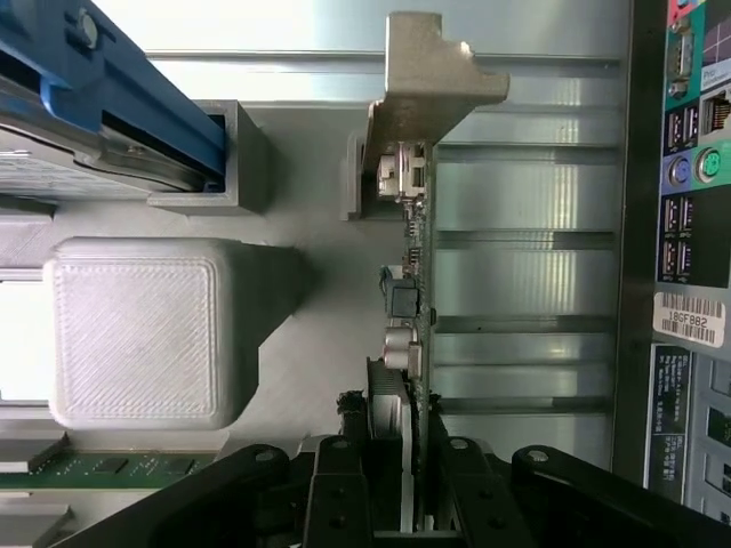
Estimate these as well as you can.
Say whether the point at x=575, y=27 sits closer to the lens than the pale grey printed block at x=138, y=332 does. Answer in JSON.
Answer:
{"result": false}
